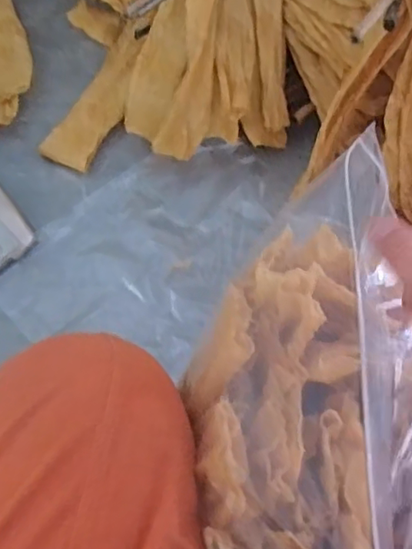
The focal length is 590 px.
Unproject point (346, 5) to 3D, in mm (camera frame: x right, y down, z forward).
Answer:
(192, -367, 780)

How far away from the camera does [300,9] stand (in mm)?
831

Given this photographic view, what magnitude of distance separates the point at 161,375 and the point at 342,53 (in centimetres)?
56.1

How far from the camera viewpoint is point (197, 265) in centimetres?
82.1

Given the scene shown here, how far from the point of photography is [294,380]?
0.386 m

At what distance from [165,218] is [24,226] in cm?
20.0

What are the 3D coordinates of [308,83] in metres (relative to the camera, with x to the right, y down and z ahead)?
(0.155, -0.289, 0.870)

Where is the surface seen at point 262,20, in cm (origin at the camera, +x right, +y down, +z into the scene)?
(8.5, -38.0, 85.6)

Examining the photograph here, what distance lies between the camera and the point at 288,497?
1.146 ft

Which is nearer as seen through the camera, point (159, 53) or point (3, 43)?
point (159, 53)

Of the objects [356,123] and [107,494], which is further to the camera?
[356,123]

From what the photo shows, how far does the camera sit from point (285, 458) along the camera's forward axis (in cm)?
35.7

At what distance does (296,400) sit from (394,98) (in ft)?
1.629

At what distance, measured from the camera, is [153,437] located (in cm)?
35.7

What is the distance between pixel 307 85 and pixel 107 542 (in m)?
0.727

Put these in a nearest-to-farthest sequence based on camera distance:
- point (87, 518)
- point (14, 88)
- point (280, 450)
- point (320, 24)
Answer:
1. point (87, 518)
2. point (280, 450)
3. point (320, 24)
4. point (14, 88)

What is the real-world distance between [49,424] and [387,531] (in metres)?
0.189

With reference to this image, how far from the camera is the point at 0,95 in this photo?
915 millimetres

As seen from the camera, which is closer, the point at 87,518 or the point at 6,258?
the point at 87,518

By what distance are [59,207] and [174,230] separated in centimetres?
17.4

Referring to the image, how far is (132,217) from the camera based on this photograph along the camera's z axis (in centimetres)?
87.6

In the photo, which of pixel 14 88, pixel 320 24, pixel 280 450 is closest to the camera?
pixel 280 450

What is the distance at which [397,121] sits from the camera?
0.748 meters
